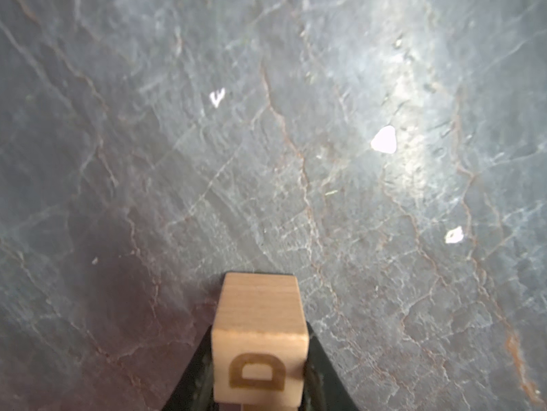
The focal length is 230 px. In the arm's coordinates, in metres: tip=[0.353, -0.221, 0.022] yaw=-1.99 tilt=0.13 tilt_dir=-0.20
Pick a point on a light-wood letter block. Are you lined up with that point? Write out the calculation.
Light-wood letter block: at (261, 338)
Where the gripper would land: (257, 334)
Offset right in the image ~ 0.001 m
Offset up in the image ~ 0.021 m
Image right, in the arm's axes = (cos(yaw), sin(yaw)) = (cos(-1.99), sin(-1.99)) = (-0.407, -0.913)
Image up, in the arm's axes = (-sin(yaw), cos(yaw)) = (0.913, -0.407)
Move = offset right * image right + offset up * image up = 0.001 * (-0.407, -0.913) + 0.021 * (0.913, -0.407) = (0.019, -0.009) m
Goal = tip + move = (0.353, -0.221) + (0.019, -0.009) = (0.372, -0.230) m
Distance to move = sqrt(0.019**2 + (-0.009)**2) = 0.021 m
Lined up (within 0.02 m)? 0.021 >= 0.02, so no
